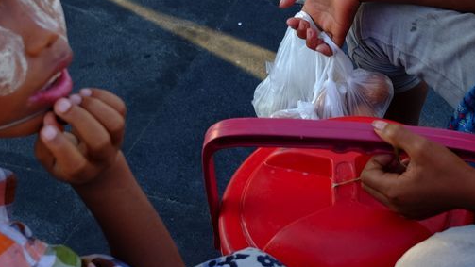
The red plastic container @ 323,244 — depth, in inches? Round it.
about 50 in

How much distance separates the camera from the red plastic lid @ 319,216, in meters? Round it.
about 1.29 m

